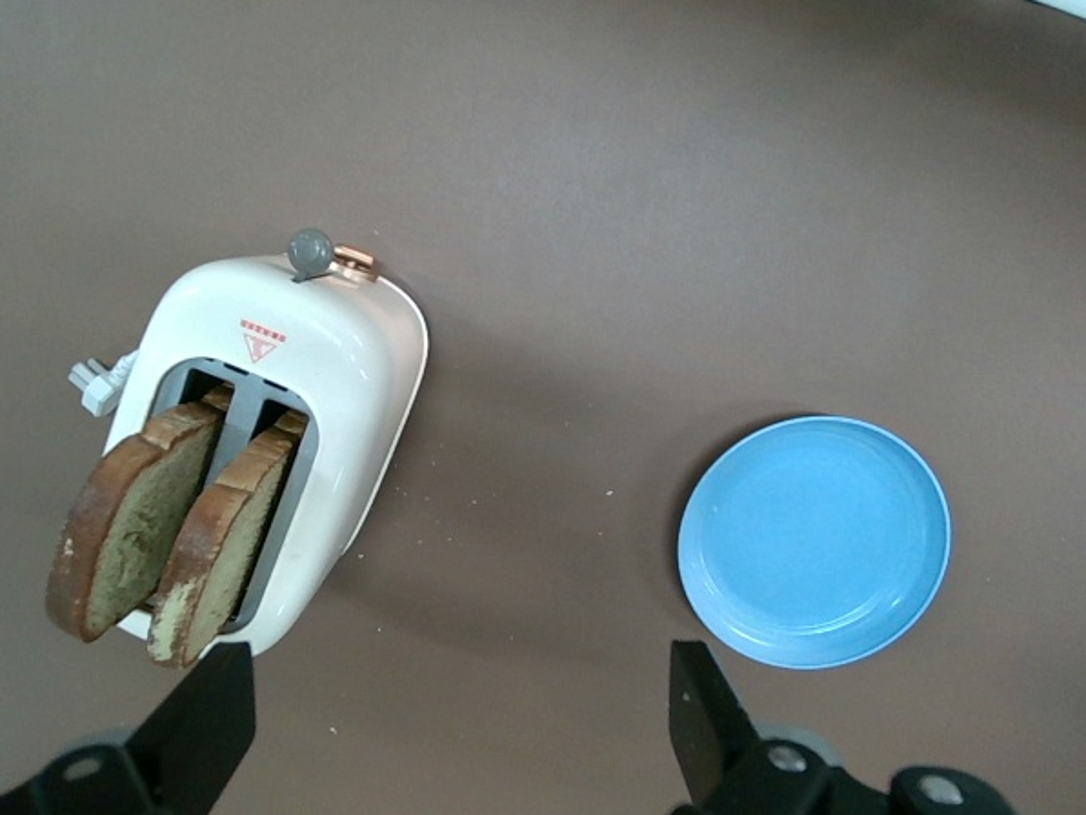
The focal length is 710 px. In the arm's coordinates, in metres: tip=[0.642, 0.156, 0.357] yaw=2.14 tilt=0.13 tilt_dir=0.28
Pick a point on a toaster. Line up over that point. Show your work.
Toaster: at (313, 399)
Spot straight below the gripper: (514, 365)
Gap right in the picture ≈ -0.098 m
Gap up in the picture ≈ 0.014 m (as if seen from straight overhead; perspective puts the point's pixel below the landing spot)
Picture right, in the arm's axes = (cos(yaw), sin(yaw)) = (cos(2.14), sin(2.14)) = (-0.539, 0.842)
Picture up, in the arm's axes = (-sin(yaw), cos(yaw)) = (-0.842, -0.539)
Move = gap right × picture right + gap up × picture up = -0.098 × (-0.539, 0.842) + 0.014 × (-0.842, -0.539) = (0.041, -0.090) m
Goal = tip + move = (0.642, 0.156) + (0.041, -0.090) = (0.683, 0.066) m
Length of the move = √(0.041² + (-0.090)²) = 0.099 m
Lined up to begin with (within 0.02 m)? 0.099 ≥ 0.02, so no
